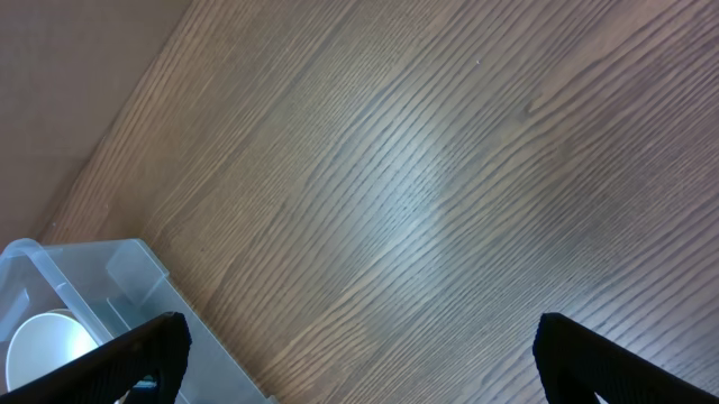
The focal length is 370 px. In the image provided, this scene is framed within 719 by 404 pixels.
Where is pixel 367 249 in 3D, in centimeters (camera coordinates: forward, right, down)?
(39.9, 1.3, 5.4)

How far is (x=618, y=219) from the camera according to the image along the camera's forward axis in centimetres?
33.1

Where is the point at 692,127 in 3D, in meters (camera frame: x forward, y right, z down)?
(0.310, 0.288, -0.063)

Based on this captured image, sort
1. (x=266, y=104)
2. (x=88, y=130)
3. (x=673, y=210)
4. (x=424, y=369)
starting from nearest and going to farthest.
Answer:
(x=673, y=210)
(x=424, y=369)
(x=266, y=104)
(x=88, y=130)

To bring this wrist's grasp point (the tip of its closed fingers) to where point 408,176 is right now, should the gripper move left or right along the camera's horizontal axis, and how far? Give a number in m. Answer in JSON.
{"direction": "right", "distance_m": 0.054}

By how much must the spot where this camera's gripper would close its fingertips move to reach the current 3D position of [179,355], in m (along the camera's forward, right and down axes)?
(-0.003, -0.045, 0.004)

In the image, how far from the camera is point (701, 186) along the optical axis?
0.311 meters

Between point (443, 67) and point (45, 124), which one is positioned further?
point (45, 124)

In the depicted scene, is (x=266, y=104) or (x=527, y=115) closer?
(x=527, y=115)

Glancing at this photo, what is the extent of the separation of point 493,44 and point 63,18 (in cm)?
41.4

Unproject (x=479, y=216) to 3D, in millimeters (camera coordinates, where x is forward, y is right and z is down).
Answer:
(364, 123, 15)

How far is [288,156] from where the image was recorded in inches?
16.41

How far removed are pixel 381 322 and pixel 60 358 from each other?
15.91 inches

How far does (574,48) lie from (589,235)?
17.2 cm

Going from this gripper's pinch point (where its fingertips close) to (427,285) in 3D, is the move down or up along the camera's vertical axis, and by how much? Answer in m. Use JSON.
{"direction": "down", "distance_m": 0.055}

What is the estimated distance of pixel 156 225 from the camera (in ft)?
1.562

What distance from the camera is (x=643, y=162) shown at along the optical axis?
322mm

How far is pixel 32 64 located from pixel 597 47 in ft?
1.767

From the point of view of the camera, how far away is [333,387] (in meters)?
0.424

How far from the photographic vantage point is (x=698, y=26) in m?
0.304

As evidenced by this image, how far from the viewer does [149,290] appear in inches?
18.94

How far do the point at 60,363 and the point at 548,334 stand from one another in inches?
22.78

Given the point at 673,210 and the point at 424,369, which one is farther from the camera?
the point at 424,369

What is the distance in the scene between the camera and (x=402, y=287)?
391mm

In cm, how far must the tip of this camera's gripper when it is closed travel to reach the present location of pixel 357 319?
32.9

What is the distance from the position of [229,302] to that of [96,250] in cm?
16.9

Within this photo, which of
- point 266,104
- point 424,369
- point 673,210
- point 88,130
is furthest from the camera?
point 88,130
